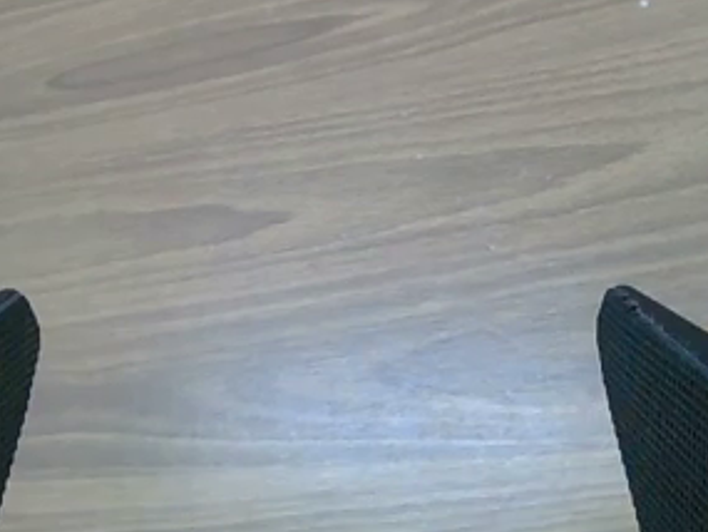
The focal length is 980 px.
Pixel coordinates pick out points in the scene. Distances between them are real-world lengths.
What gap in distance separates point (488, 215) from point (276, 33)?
0.125 m

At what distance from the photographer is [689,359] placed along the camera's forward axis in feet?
0.377

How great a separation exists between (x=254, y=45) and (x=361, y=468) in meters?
0.179

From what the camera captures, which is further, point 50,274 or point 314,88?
point 50,274

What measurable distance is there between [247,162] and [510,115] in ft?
0.358

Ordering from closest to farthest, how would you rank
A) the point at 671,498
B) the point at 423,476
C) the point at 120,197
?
the point at 671,498
the point at 423,476
the point at 120,197

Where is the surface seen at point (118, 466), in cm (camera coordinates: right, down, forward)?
(-9.2, 7.7, 38.4)

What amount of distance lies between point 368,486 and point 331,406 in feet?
0.102

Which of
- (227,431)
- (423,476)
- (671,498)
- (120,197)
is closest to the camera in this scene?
(671,498)

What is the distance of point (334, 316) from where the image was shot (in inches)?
14.20

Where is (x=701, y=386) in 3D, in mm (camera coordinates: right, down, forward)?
(39, 13, 110)

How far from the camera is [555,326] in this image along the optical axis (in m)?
0.327

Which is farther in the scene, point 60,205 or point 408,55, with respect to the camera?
point 60,205

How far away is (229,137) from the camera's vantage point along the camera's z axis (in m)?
0.399

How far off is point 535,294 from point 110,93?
21.6cm

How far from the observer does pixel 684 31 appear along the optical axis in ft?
1.084

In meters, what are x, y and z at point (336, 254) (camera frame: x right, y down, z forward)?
(-0.007, -0.005, 0.366)

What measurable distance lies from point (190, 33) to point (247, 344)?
0.469ft

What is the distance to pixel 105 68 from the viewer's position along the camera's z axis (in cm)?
43.6

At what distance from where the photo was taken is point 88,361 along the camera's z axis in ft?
1.318

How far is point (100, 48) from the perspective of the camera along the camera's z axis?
0.441 m

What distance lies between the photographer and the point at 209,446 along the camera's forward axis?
370mm

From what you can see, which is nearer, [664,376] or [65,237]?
[664,376]
